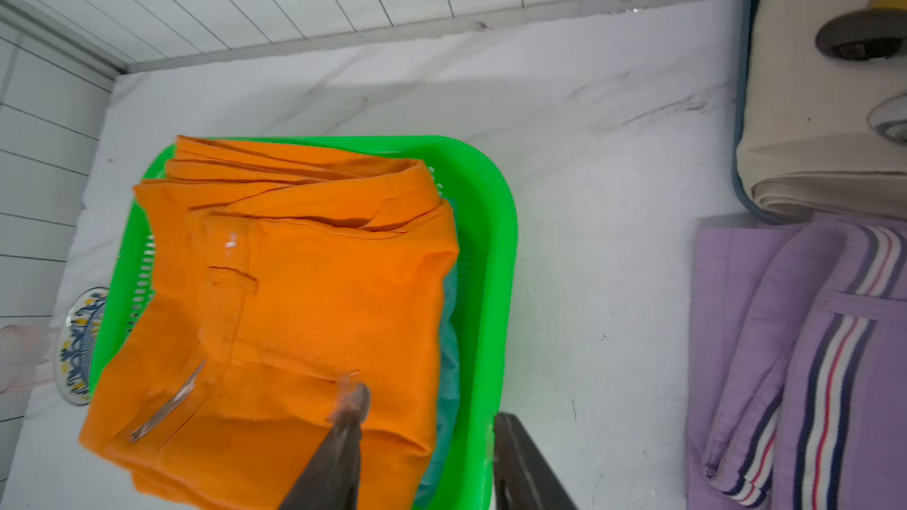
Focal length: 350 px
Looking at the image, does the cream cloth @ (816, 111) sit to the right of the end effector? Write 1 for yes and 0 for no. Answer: 1
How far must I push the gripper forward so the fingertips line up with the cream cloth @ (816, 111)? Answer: Around 7.1 in forward.
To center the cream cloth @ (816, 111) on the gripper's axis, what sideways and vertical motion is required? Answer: Go 10.0 in right and 2.1 in up.
